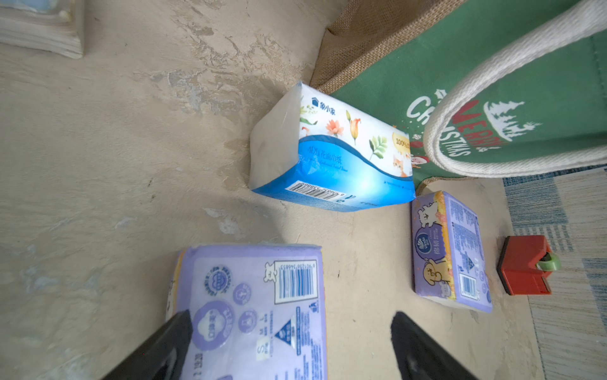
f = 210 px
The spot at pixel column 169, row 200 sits 162 mm from the camera.
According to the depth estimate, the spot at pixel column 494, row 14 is 143 mm from the camera.
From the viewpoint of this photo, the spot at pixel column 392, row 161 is 182 mm away.
